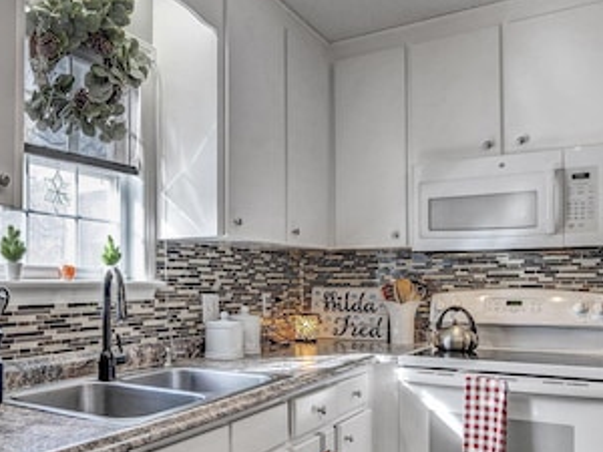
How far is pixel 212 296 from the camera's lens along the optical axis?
268 centimetres

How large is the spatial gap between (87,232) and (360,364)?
1238 mm

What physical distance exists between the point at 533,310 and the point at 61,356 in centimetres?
215

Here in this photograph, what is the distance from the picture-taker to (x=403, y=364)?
8.89 feet

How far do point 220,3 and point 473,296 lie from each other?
70.2 inches

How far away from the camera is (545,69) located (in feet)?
9.83

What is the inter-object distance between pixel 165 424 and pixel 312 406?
2.92ft

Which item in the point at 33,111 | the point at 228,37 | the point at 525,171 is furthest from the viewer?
the point at 525,171

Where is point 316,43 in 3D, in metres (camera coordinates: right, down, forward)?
(0.05, -0.89, 3.26)

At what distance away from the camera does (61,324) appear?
1.90 metres

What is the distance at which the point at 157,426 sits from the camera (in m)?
1.31

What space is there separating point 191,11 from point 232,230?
0.78 metres

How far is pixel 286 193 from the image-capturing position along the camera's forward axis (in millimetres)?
2836

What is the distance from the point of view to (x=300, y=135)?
3.01m

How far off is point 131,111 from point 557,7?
188 centimetres

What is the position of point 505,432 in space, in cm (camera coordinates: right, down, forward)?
(76, 80, 249)

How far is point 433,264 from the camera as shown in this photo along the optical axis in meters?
3.34

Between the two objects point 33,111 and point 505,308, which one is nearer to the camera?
point 33,111

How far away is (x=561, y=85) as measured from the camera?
9.70 feet

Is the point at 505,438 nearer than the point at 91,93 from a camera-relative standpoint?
No

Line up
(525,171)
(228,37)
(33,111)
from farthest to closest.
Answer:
(525,171) → (228,37) → (33,111)

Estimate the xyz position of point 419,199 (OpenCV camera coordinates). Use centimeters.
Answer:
(53, -11, 311)
